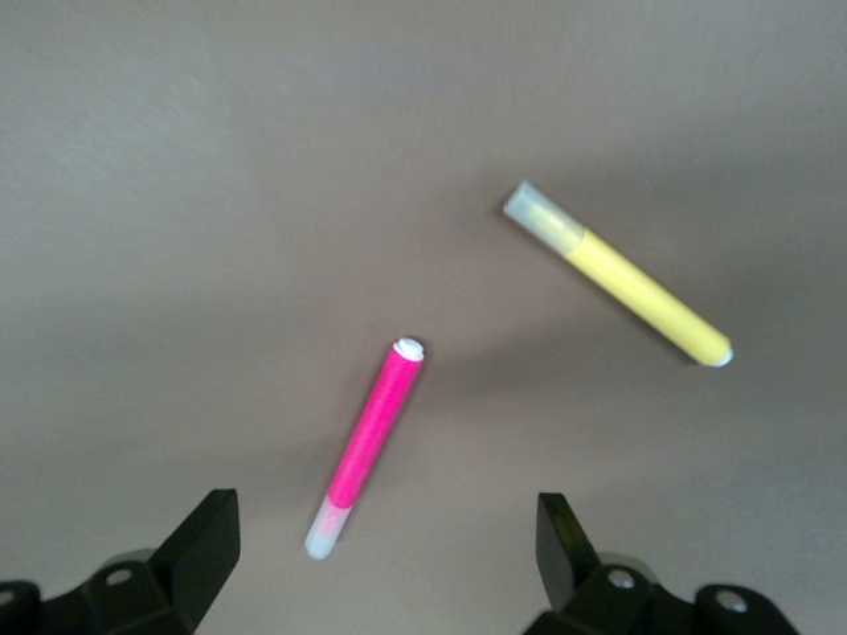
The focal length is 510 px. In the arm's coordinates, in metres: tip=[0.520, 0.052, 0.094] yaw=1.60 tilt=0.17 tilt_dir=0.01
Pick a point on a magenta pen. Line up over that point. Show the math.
Magenta pen: pixel (404, 360)
Spot straight below the gripper: (403, 388)
Error right in the image ≈ 0.001 m
Error up in the image ≈ 0.015 m
Image right, in the arm's axes = (cos(yaw), sin(yaw)) = (cos(1.60), sin(1.60)) = (-0.029, 1.000)
Image up, in the arm's axes = (-sin(yaw), cos(yaw)) = (-1.000, -0.029)
Move = error right × image right + error up × image up = 0.001 × (-0.029, 1.000) + 0.015 × (-1.000, -0.029) = (-0.015, 0.001) m
Target = tip + move = (0.520, 0.052) + (-0.015, 0.001) = (0.505, 0.053) m
Length of the move = √((-0.015)² + 0.001²) = 0.015 m
Lined up before moving (within 0.02 m)? 0.015 < 0.02, so yes
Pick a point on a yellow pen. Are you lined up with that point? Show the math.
Yellow pen: pixel (527, 208)
Spot straight below the gripper: (403, 388)
Error right in the image ≈ 0.058 m
Error up in the image ≈ 0.085 m
Image right, in the arm's axes = (cos(yaw), sin(yaw)) = (cos(1.60), sin(1.60)) = (-0.029, 1.000)
Image up, in the arm's axes = (-sin(yaw), cos(yaw)) = (-1.000, -0.029)
Move = error right × image right + error up × image up = 0.058 × (-0.029, 1.000) + 0.085 × (-1.000, -0.029) = (-0.087, 0.056) m
Target = tip + move = (0.520, 0.052) + (-0.087, 0.056) = (0.433, 0.108) m
Length of the move = √((-0.087)² + 0.056²) = 0.103 m
Lined up (within 0.02 m)? 0.103 ≥ 0.02, so no
